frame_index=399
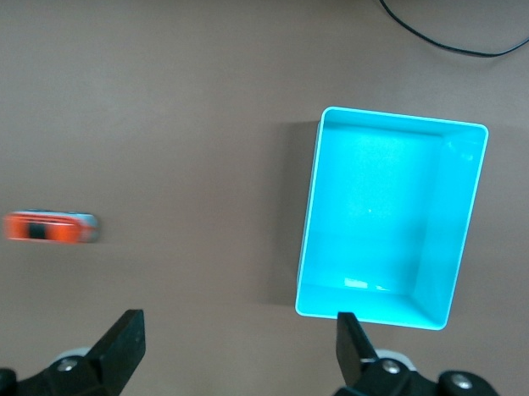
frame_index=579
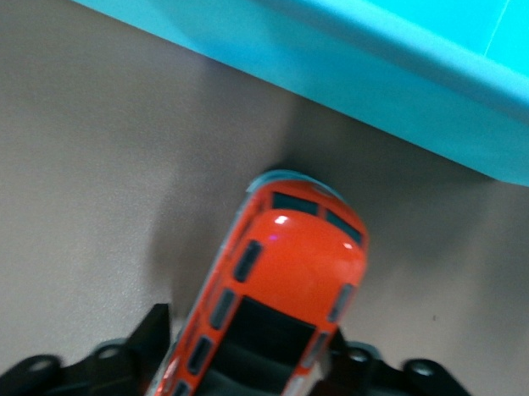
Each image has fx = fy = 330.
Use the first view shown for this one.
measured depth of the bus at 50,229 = 0.550 m.
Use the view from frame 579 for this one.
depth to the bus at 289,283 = 0.102 m.
